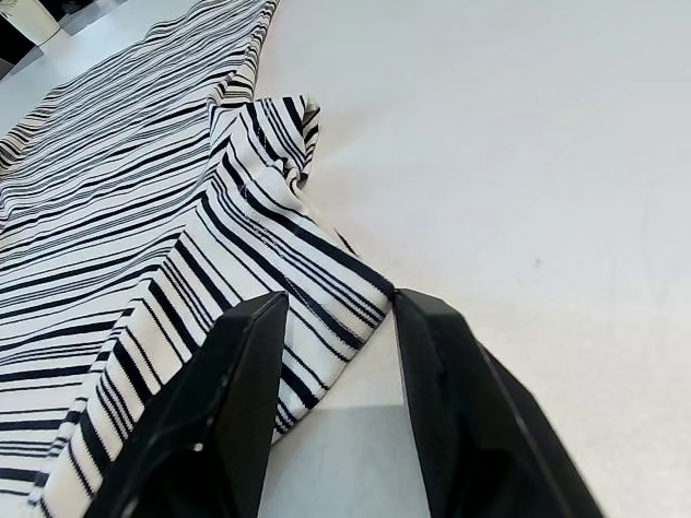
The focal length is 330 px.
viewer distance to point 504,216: 10.7 cm.
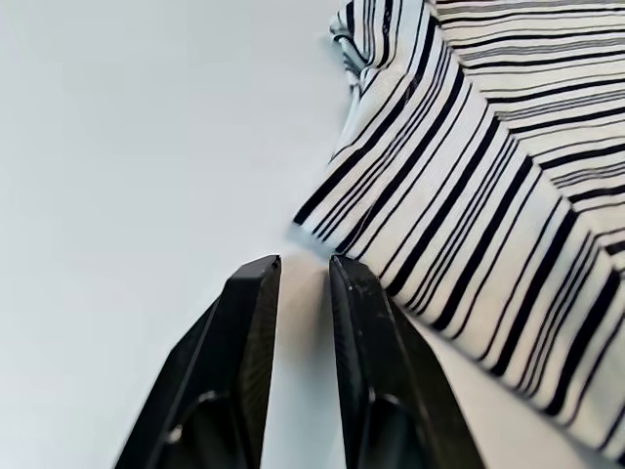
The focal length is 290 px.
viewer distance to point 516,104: 13.4 cm.
